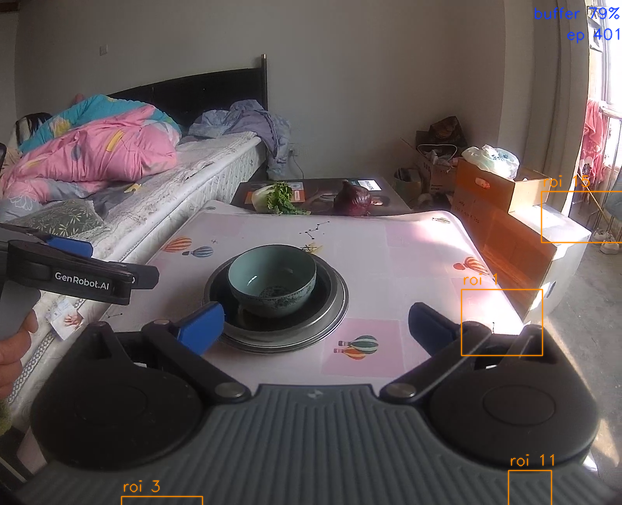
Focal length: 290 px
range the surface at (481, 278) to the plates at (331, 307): 30.4 centimetres
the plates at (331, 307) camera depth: 33.9 centimetres
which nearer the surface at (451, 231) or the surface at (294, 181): The surface at (451, 231)
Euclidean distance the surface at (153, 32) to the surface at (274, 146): 142.4 centimetres
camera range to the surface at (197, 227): 62.7 centimetres
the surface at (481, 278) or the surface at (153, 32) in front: The surface at (481, 278)
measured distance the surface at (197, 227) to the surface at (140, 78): 194.3 centimetres
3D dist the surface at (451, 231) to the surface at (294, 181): 59.7 centimetres
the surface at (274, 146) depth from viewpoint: 161.5 centimetres
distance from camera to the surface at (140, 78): 170.0 centimetres
